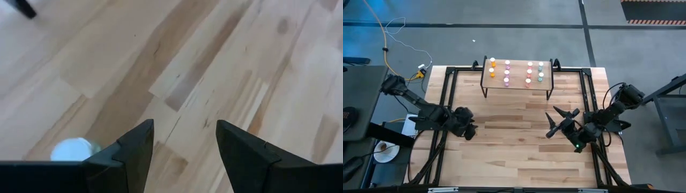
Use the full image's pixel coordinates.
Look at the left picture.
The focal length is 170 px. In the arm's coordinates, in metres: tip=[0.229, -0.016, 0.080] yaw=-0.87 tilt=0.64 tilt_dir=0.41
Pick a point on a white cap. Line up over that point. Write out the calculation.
White cap: pixel (75, 149)
Spot straight below the gripper: (164, 134)
Error right in the image: about -0.074 m
Error up in the image: about -0.013 m
Image right, in the arm's axes = (cos(yaw), sin(yaw)) = (cos(-0.87), sin(-0.87)) = (0.645, -0.764)
Image up, in the arm's axes = (-sin(yaw), cos(yaw)) = (0.764, 0.645)
Move = error right * image right + error up * image up = -0.074 * (0.645, -0.764) + (-0.013) * (0.764, 0.645) = (-0.058, 0.048) m
New position = tip + move = (0.229, -0.016) + (-0.058, 0.048) = (0.171, 0.032) m
Distance to move = sqrt((-0.058)^2 + 0.048^2) = 0.075 m
Lined up before the move (within 0.02 m)? 0.075 >= 0.02, so no
